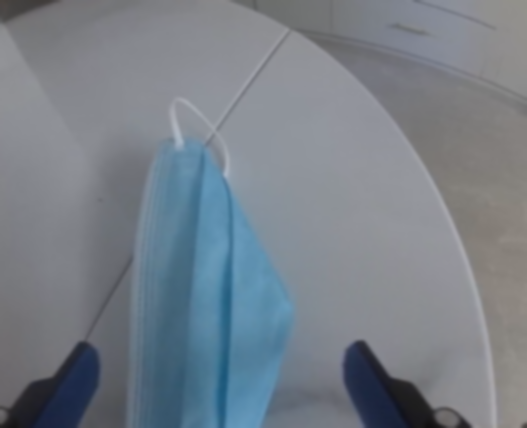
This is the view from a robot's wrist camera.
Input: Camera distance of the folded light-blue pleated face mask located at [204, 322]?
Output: 112 millimeters
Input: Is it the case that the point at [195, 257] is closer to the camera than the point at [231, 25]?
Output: yes
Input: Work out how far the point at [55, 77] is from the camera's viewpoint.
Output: 294 millimeters
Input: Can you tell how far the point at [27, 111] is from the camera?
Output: 266 millimeters
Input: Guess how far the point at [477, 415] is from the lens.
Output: 116 millimeters
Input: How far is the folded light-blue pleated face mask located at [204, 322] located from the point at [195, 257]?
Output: 25 millimeters
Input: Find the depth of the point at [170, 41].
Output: 299 millimeters
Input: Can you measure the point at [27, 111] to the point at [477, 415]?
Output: 398 millimeters
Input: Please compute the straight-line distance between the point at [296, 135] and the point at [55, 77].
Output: 260 millimeters
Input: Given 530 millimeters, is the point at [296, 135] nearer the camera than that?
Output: yes
